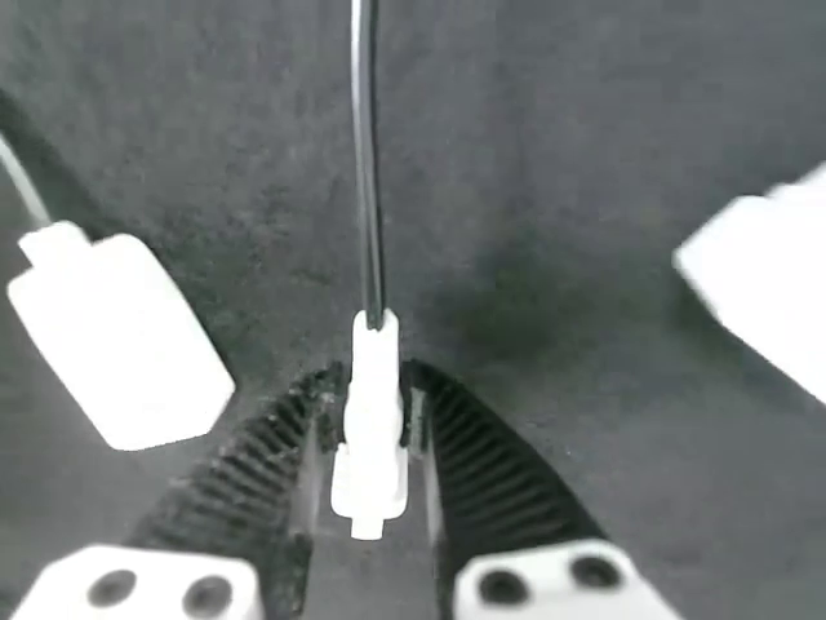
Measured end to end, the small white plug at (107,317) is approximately 6 cm.
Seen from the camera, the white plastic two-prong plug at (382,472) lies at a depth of 12 cm.
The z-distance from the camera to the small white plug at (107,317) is 13 cm.
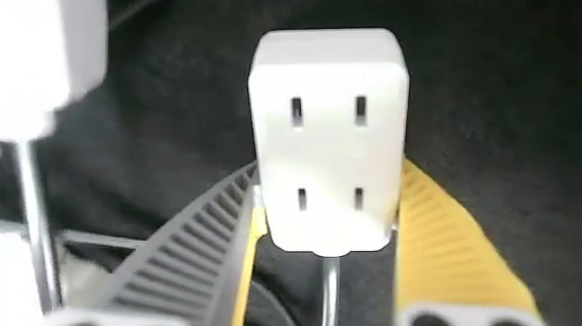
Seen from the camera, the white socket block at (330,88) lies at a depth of 9 cm.
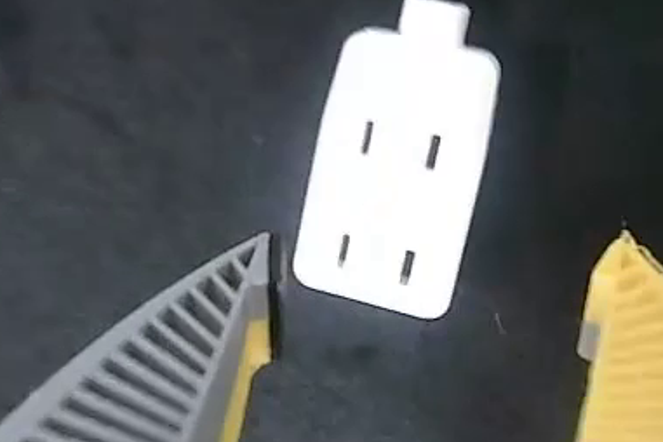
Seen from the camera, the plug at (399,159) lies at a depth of 14 cm.
